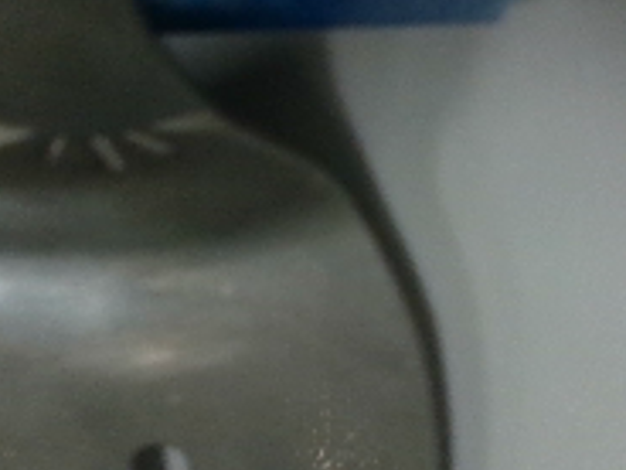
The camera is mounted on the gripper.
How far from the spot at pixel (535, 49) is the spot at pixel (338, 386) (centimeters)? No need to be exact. It's about 3 cm.
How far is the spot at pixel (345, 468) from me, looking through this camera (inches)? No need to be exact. I'd say 3 in.
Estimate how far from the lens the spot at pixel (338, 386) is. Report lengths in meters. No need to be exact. Roughly 0.08 m from the viewpoint.
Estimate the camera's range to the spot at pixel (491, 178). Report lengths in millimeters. Close to 74 mm.
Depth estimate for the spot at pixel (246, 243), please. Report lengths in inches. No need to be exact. I'd say 3 in.
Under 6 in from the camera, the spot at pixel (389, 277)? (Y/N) Y
